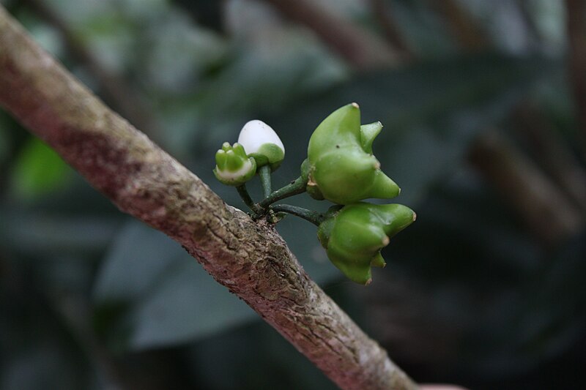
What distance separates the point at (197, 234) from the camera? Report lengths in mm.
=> 125 mm
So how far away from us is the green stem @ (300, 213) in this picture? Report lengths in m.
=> 0.137 m
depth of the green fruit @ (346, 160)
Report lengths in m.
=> 0.129 m
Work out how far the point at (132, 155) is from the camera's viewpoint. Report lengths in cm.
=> 11.7 cm
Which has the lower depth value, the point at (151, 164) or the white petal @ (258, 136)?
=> the point at (151, 164)
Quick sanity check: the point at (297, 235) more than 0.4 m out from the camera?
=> no
